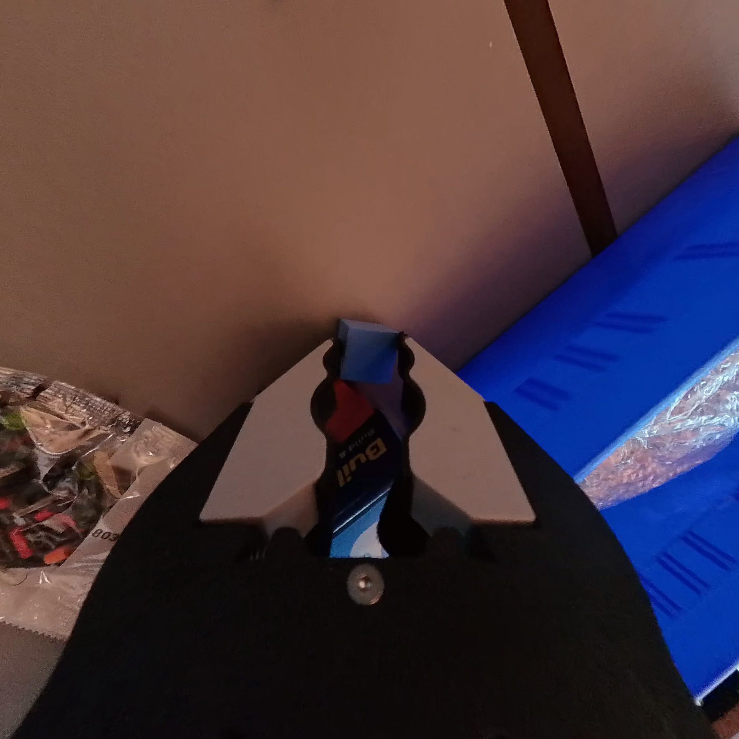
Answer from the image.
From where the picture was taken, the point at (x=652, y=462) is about 18.2cm away.
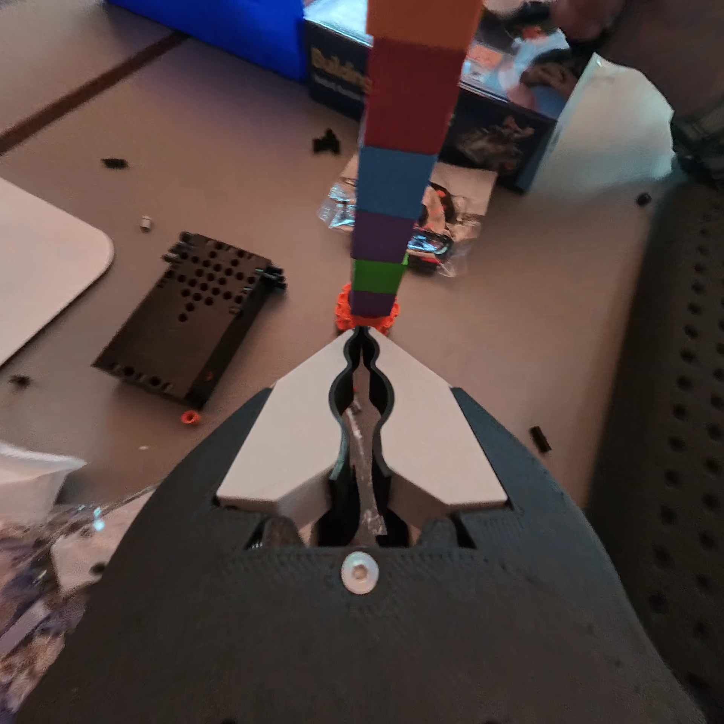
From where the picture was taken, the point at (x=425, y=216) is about 25.0cm away.
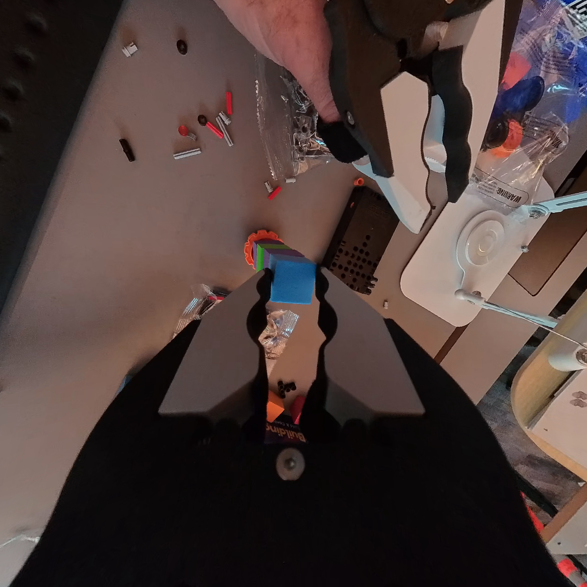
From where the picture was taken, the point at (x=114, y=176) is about 21.1cm away.
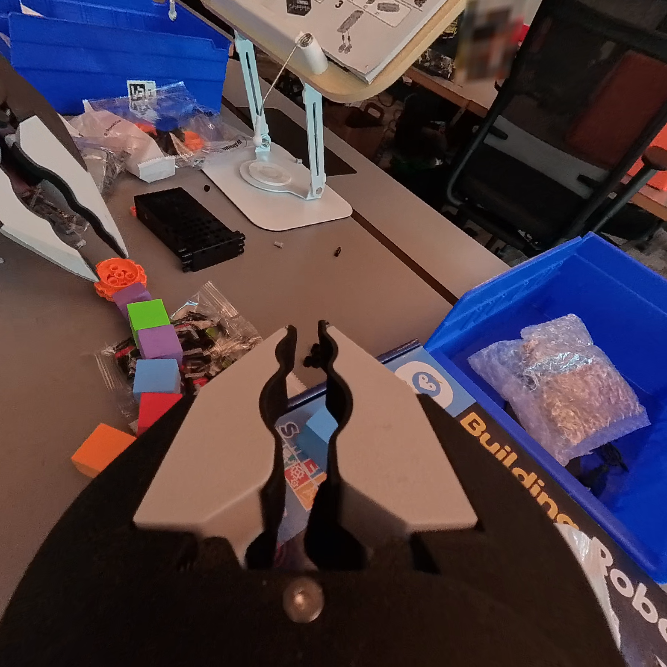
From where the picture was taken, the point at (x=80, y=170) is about 25.0cm away.
